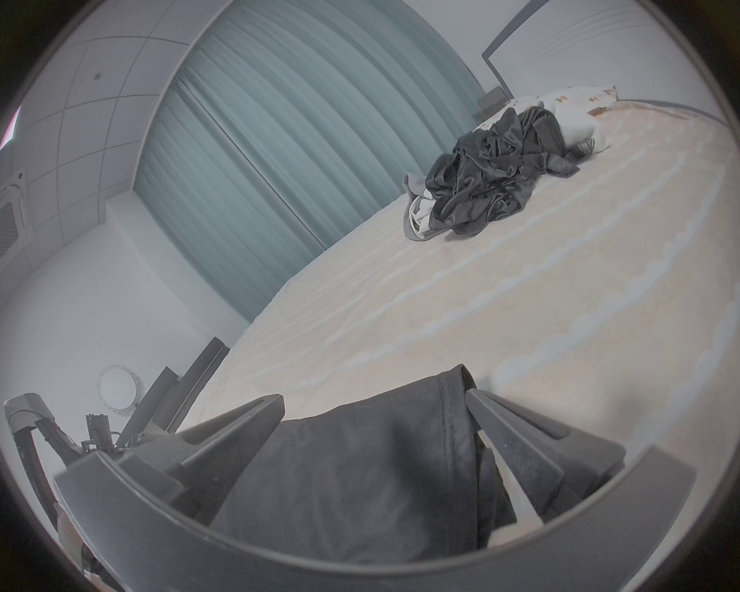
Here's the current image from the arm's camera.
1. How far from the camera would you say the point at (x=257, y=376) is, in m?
around 0.411 meters
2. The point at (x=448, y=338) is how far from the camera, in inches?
around 6.7 inches
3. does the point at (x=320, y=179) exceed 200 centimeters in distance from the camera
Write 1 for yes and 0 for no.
0
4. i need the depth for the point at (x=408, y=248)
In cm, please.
around 39.3 centimeters
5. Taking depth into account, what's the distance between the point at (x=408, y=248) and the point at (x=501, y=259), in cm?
around 21.9 centimeters
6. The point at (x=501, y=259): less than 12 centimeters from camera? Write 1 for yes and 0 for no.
0
